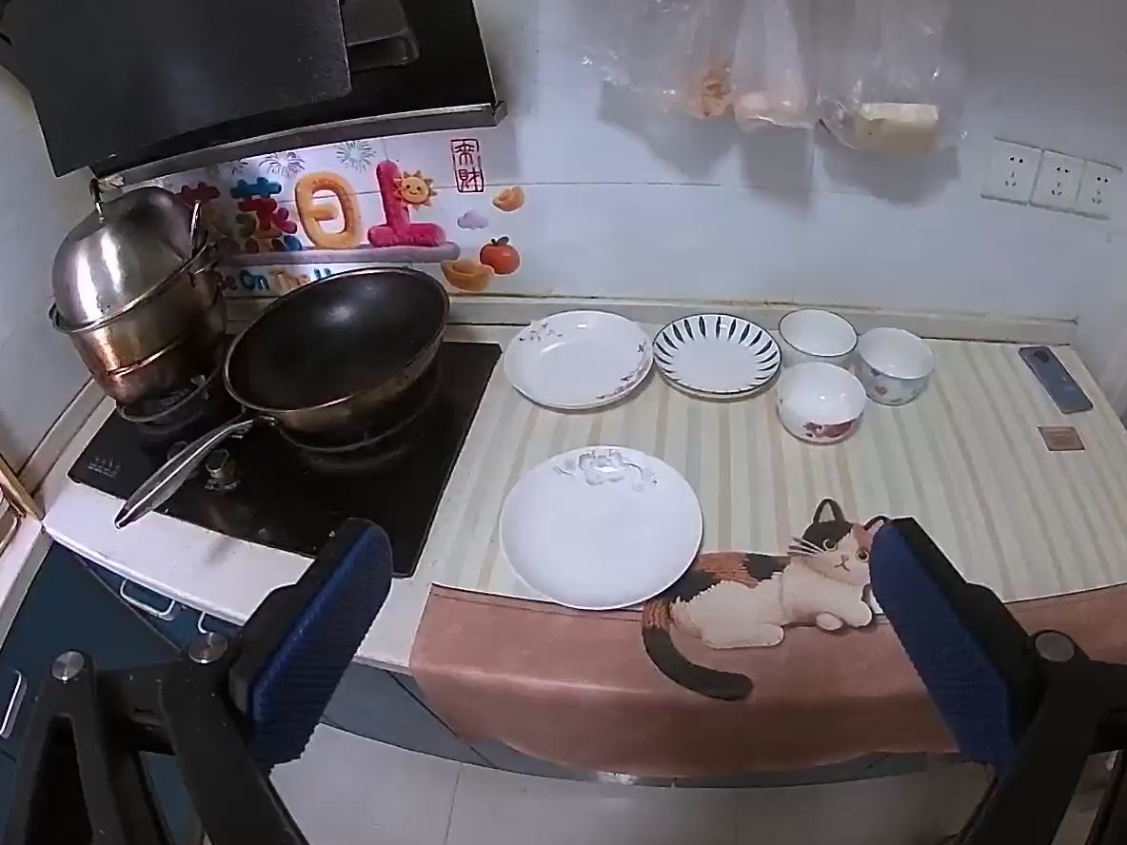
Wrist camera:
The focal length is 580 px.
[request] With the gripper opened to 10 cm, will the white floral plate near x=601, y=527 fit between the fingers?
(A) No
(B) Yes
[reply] (A)
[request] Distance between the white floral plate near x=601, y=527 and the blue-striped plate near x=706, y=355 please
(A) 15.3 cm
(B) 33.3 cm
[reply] (B)
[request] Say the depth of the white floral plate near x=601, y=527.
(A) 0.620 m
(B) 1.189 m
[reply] (A)
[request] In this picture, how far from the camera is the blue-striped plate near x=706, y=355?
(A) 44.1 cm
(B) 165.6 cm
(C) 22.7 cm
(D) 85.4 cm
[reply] (D)
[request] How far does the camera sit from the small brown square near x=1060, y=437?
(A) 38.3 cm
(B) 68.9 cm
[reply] (B)
